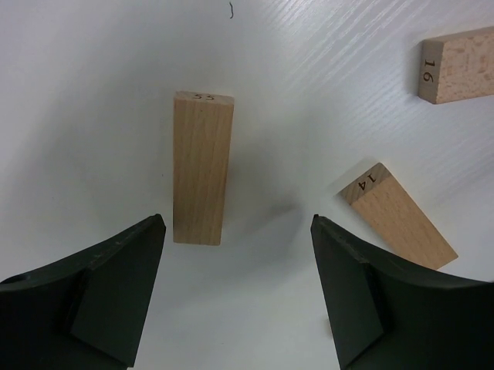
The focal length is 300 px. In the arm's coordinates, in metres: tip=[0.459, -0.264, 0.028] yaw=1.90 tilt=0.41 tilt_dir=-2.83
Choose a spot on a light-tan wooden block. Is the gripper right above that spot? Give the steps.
Light-tan wooden block: pixel (376, 196)
Going straight down, the gripper lands at: (237, 207)
Error right in the image ≈ 0.068 m
Error up in the image ≈ 0.013 m
Image right, in the arm's axes = (cos(yaw), sin(yaw)) = (cos(1.90), sin(1.90)) = (-0.323, 0.946)
Image up, in the arm's axes = (-sin(yaw), cos(yaw)) = (-0.946, -0.323)
Move = error right × image right + error up × image up = 0.068 × (-0.323, 0.946) + 0.013 × (-0.946, -0.323) = (-0.034, 0.060) m
Goal = tip + move = (0.459, -0.264) + (-0.034, 0.060) = (0.425, -0.204) m
Distance to move = √((-0.034)² + 0.060²) = 0.069 m
Lined up (within 0.02 m)? 0.069 ≥ 0.02, so no
